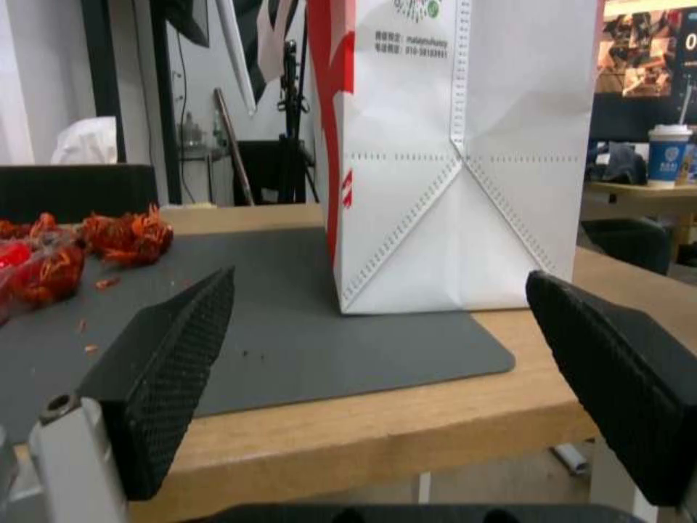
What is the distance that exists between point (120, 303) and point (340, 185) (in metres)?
0.219

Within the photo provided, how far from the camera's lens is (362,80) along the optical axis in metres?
0.252

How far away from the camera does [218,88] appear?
2.651m

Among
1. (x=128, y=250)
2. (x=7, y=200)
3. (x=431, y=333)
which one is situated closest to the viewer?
(x=431, y=333)

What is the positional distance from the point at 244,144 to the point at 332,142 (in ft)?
8.449

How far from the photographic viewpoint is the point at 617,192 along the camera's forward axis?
1.043 m

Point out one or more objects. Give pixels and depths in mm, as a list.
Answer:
- bag (449, 145): 266 mm

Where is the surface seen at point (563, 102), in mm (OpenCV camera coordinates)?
(164, -90, 267)

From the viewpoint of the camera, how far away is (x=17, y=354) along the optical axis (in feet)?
0.791

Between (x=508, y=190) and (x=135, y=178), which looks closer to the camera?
(x=508, y=190)

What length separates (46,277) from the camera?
1.032 feet

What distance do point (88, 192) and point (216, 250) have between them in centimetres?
34.3

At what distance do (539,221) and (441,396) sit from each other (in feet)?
0.507

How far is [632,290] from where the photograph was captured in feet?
1.080

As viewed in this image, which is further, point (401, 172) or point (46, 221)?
point (46, 221)

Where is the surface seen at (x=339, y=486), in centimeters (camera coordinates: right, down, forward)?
(-0.5, 8.2, 16.9)

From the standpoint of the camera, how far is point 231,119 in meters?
2.716

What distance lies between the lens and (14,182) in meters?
0.591
